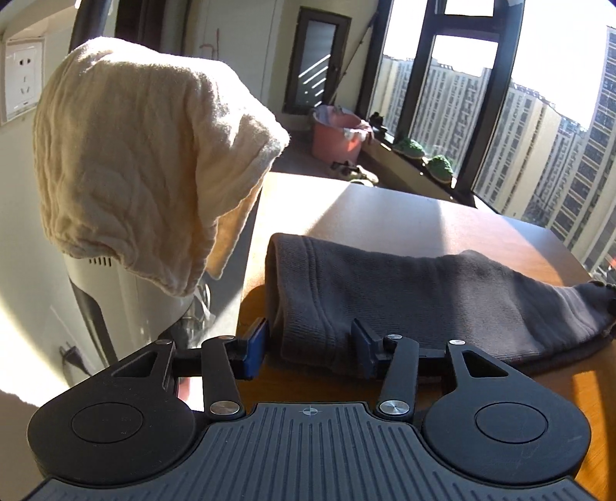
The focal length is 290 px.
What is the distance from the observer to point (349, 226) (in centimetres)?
29.9

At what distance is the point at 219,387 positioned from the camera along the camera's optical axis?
7.0cm

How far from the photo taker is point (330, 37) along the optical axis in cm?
192.9

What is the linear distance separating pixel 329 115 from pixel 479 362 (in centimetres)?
238.4

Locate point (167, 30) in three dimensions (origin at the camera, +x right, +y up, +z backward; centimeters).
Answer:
(-102.6, 161.3, -138.4)

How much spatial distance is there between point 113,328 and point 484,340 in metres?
0.325

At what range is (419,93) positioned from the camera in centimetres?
164.6

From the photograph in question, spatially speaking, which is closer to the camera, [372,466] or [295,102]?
[372,466]

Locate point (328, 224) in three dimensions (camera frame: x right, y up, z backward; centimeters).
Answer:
(1.8, 3.3, -29.5)

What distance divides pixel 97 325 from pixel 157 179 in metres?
0.195

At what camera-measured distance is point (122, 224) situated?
5.93 inches

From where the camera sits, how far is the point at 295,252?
0.168 m

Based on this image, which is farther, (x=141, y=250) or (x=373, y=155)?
(x=373, y=155)

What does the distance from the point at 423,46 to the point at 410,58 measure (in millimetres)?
231

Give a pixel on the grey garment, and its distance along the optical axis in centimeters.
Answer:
(404, 300), 16.8 centimeters

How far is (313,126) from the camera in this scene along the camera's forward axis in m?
2.001

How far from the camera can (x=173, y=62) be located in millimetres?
129

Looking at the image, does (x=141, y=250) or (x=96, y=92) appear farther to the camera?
(x=141, y=250)
